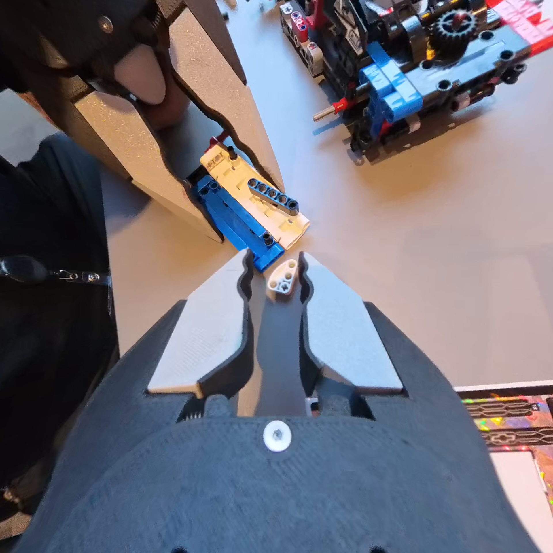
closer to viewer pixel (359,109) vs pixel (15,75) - pixel (359,109)
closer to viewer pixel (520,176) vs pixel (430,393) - pixel (430,393)
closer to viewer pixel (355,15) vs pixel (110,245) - pixel (355,15)
